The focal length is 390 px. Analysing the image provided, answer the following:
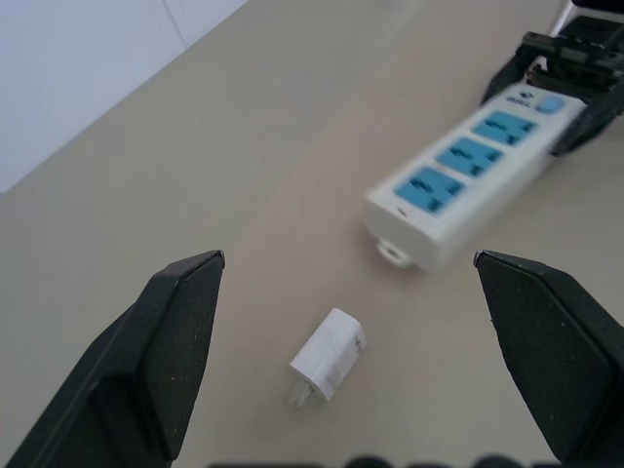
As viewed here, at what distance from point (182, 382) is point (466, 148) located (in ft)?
0.794

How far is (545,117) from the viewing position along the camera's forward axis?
0.263 m

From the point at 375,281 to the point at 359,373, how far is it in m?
0.067

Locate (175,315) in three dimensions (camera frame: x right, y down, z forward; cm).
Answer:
(-2.5, 1.5, 7.0)

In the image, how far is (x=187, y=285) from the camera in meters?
0.076

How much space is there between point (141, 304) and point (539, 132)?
275 mm

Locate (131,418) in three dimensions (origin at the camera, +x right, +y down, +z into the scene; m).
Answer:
(-0.029, 0.029, 0.061)

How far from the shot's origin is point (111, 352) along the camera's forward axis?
0.197ft

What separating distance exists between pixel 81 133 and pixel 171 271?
2.032 ft

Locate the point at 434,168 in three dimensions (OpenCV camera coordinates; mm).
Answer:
(81, -45, 256)

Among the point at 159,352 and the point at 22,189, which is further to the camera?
the point at 22,189

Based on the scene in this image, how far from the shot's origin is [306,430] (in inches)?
8.99

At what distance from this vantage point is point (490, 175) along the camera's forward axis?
237 mm

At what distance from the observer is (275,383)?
0.249 metres

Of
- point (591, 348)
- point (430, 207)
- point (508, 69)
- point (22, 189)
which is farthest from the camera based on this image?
point (22, 189)

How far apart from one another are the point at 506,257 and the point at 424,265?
0.162 m

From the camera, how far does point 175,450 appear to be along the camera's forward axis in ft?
0.230

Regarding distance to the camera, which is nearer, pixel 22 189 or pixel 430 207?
pixel 430 207

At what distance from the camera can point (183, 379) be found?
7.3 cm

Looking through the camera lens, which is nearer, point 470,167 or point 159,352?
point 159,352

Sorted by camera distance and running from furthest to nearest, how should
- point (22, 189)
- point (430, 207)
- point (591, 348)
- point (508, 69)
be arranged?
1. point (22, 189)
2. point (508, 69)
3. point (430, 207)
4. point (591, 348)

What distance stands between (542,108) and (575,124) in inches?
0.93

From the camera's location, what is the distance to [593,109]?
0.837 feet
